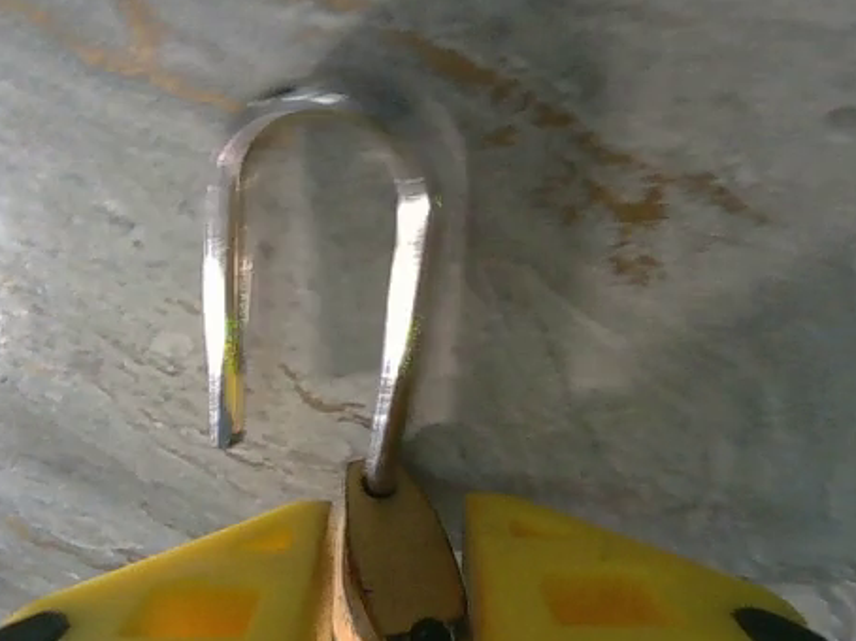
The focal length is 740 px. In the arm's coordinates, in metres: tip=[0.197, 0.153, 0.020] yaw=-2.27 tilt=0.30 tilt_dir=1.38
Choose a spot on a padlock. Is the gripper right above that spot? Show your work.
Padlock: pixel (395, 594)
Spot straight below the gripper: (401, 531)
Error right in the picture ≈ 0.003 m
Error up in the picture ≈ 0.005 m, ignoring height (the point only appears below the landing spot because of the viewpoint)
Picture right, in the arm's axes = (cos(yaw), sin(yaw)) = (cos(-2.27), sin(-2.27)) = (-0.644, -0.765)
Picture up, in the arm's axes = (-sin(yaw), cos(yaw)) = (0.765, -0.644)
Move = error right × picture right + error up × picture up = 0.003 × (-0.644, -0.765) + 0.005 × (0.765, -0.644) = (0.002, -0.006) m
Goal = tip + move = (0.197, 0.153) + (0.002, -0.006) = (0.199, 0.147) m
Distance to move = √(0.002² + (-0.006)²) = 0.006 m
Lined up (within 0.02 m)? 0.006 < 0.02, so yes
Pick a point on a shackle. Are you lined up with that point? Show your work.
Shackle: pixel (410, 291)
Spot straight below the gripper: (401, 531)
Error right in the picture ≈ -0.001 m
Error up in the picture ≈ 0.033 m
Picture right, in the arm's axes = (cos(yaw), sin(yaw)) = (cos(-2.27), sin(-2.27)) = (-0.644, -0.765)
Picture up, in the arm's axes = (-sin(yaw), cos(yaw)) = (0.765, -0.644)
Move = error right × picture right + error up × picture up = -0.001 × (-0.644, -0.765) + 0.033 × (0.765, -0.644) = (0.026, -0.020) m
Goal = tip + move = (0.197, 0.153) + (0.026, -0.020) = (0.223, 0.133) m
Distance to move = √(0.026² + (-0.020)²) = 0.033 m
Lined up (within 0.02 m)? 0.033 ≥ 0.02, so no
